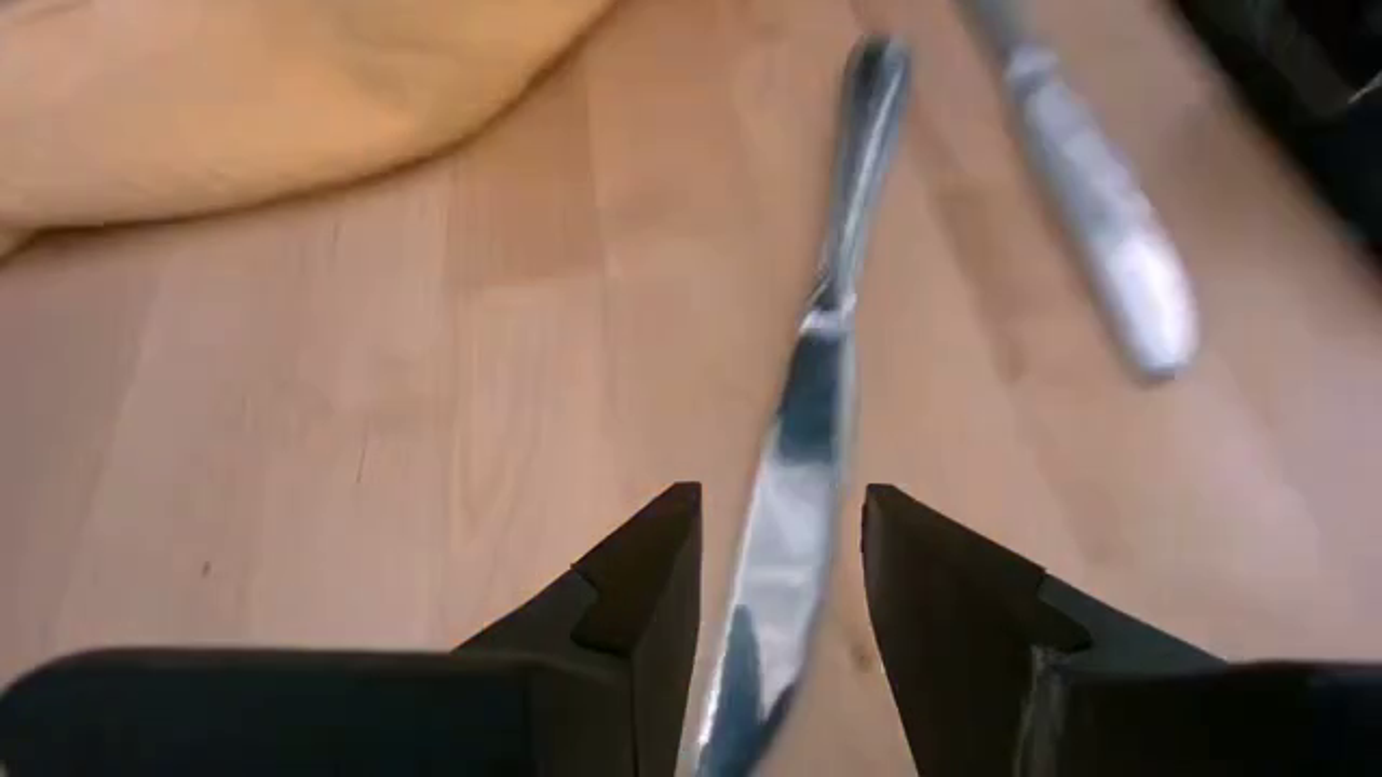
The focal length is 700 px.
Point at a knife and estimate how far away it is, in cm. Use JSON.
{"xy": [793, 506], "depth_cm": 16.1}
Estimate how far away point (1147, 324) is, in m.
0.171
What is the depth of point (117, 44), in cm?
24.7
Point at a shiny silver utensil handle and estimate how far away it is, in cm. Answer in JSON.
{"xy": [1134, 268], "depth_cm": 17.7}
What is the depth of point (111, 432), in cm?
19.3
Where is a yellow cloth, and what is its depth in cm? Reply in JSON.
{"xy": [195, 106], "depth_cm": 22.4}
